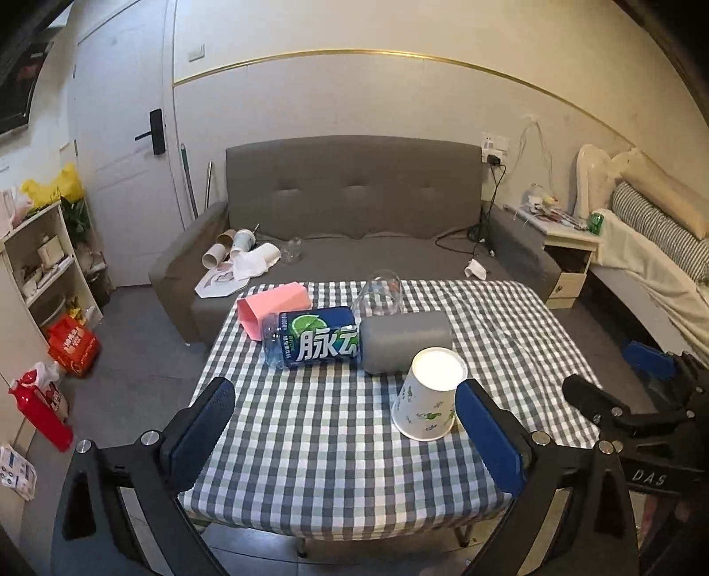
gripper aperture needed for the blue bottle located at (306, 336)?
[1] 31 millimeters
[2] 22 millimeters
[3] 44 millimeters
[4] 62 millimeters
=> 4
What's the real length of the blue bottle located at (306, 336), longest dimension?
[1] 110 millimeters
[2] 206 millimeters
=> 1
How far away does the white paper cup located at (424, 406) sit from the point where this was shot?
[1] 401 millimeters
[2] 230 millimeters
=> 2
Distance from camera: which is greater, the pink cup located at (291, 297) or the blue bottle located at (306, 336)?
[1] the blue bottle
[2] the pink cup
=> 2
